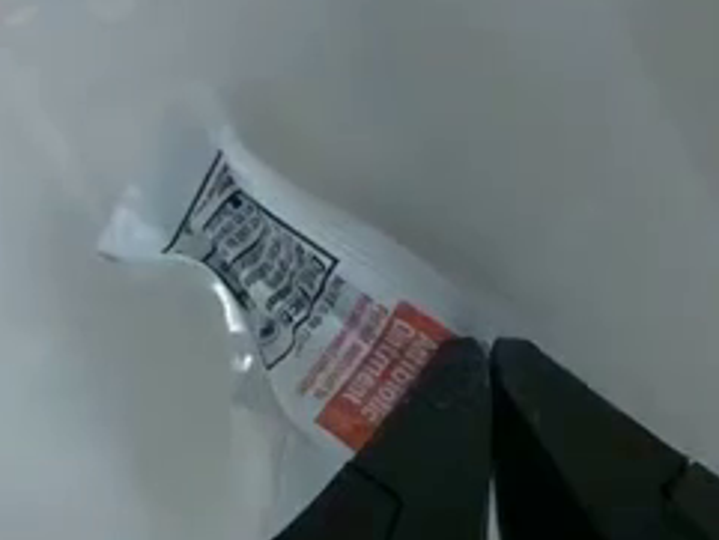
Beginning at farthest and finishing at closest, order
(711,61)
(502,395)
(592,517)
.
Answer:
(711,61), (502,395), (592,517)

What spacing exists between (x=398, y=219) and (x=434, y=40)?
2.8 cm

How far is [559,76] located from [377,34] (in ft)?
0.09

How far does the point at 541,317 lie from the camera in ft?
0.48

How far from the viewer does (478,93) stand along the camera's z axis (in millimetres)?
145

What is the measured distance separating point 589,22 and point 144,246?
0.07 m

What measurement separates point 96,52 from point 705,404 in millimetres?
106

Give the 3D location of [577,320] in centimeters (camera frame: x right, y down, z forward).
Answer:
(3.3, 0.8, 14.6)

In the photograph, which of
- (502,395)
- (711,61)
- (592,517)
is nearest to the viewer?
(592,517)

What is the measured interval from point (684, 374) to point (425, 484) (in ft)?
0.28

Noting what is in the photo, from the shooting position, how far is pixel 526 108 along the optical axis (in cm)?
14.5

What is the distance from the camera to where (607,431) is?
0.08 meters

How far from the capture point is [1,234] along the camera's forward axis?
147 mm

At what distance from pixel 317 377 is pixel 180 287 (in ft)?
0.12

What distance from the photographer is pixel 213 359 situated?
14.7 centimetres

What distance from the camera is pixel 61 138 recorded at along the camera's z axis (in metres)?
0.15

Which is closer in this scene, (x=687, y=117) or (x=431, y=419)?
(x=431, y=419)

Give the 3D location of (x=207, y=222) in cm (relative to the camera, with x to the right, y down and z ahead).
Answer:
(-1.9, -0.6, 12.5)

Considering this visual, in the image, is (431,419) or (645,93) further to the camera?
(645,93)

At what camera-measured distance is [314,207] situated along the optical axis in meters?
0.12

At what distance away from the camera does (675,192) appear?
5.71 inches

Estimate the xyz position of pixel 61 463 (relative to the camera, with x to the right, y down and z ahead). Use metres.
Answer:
(-0.044, 0.029, 0.148)

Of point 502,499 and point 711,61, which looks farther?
point 711,61
